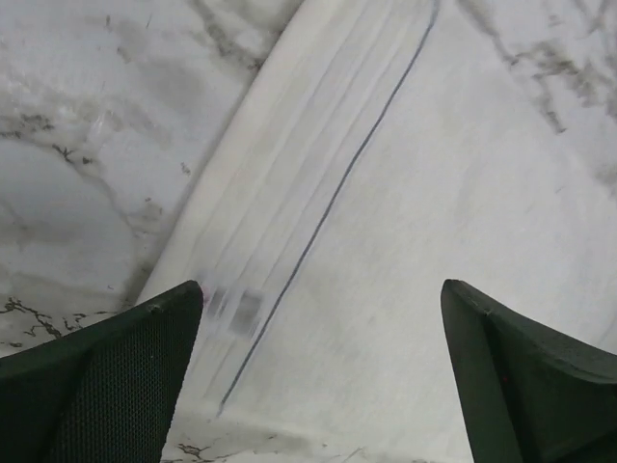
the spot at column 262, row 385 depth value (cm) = 24
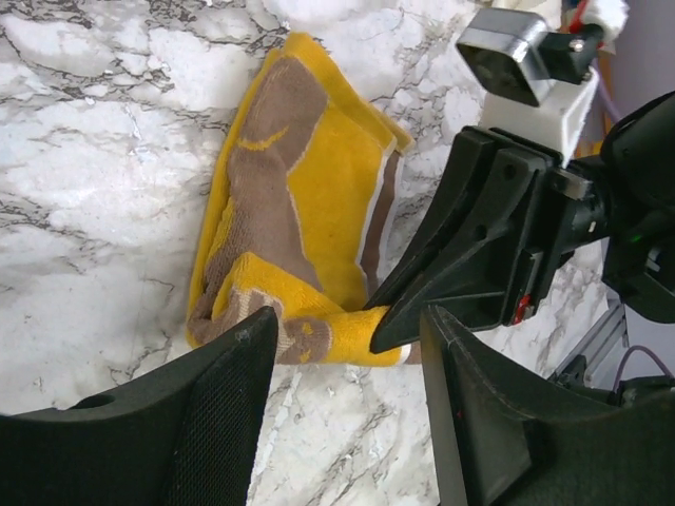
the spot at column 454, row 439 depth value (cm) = 9
